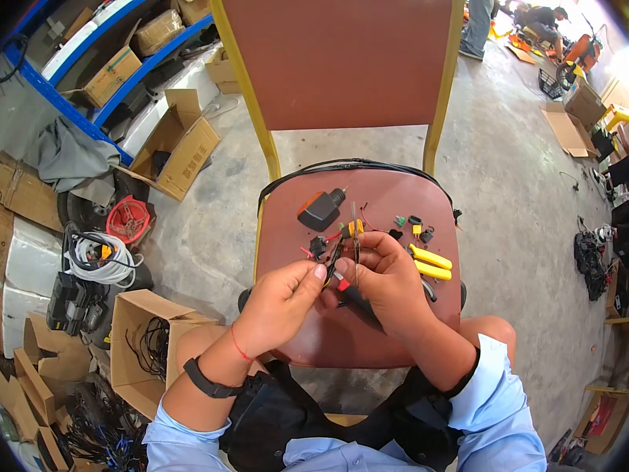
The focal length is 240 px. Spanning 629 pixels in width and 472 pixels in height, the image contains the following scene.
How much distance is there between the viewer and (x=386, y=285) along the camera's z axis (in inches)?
9.61

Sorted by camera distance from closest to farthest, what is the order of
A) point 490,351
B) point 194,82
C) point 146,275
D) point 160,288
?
1. point 490,351
2. point 146,275
3. point 160,288
4. point 194,82

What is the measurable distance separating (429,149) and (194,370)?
0.582 m

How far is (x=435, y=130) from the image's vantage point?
41.9 centimetres

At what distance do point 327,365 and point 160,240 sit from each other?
103.0 cm

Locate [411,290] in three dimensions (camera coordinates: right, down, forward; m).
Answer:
(0.103, 0.058, 0.239)

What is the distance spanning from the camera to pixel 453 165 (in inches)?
36.58

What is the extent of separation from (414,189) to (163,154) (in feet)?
4.099

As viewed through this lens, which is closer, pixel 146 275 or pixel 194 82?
pixel 146 275

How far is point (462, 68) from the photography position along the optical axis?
110.5cm

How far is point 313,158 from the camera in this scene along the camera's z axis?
39.02 inches

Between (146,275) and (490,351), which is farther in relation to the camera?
(146,275)

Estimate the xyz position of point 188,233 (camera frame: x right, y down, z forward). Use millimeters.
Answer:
(-575, -11, 997)

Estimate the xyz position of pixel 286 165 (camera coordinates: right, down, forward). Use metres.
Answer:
(-0.118, -0.301, 1.002)

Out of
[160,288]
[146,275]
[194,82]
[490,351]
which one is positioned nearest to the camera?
[490,351]

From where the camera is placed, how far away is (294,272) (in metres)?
0.259

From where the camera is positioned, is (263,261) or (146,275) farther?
(146,275)

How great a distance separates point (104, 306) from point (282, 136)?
43.51 inches

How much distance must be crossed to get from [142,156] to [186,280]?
0.707 meters

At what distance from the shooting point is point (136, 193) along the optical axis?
1.011 meters

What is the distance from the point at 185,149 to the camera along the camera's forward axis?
3.102 feet

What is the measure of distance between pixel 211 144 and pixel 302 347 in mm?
1076

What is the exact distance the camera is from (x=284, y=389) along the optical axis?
0.389 metres
